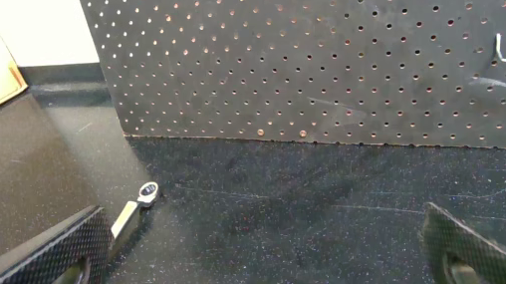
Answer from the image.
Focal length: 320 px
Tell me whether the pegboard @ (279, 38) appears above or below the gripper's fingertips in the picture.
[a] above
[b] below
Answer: a
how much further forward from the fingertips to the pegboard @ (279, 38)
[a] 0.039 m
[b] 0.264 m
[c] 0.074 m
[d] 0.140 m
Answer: b
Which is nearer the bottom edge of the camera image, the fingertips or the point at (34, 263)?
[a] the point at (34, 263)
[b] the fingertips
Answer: a
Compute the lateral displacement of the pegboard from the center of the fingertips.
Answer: right: 0.005 m
